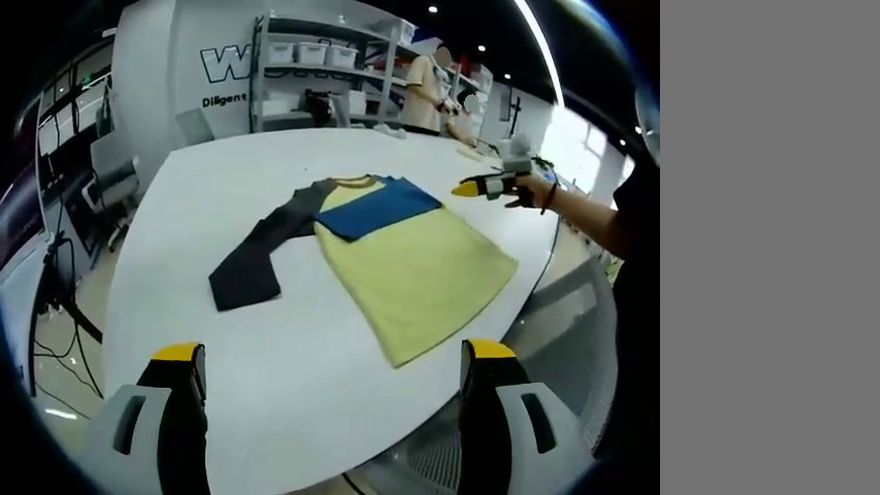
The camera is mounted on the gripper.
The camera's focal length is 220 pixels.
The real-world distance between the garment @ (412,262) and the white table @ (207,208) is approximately 42 cm.
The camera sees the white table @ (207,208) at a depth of 40 cm.
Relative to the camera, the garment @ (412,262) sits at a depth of 33 cm.
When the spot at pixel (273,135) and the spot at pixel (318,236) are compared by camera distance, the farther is the spot at pixel (273,135).
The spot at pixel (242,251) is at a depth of 31 cm.
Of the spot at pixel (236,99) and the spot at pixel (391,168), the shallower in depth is the spot at pixel (391,168).
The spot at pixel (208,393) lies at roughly 16 cm from the camera.
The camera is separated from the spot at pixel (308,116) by 196 cm.
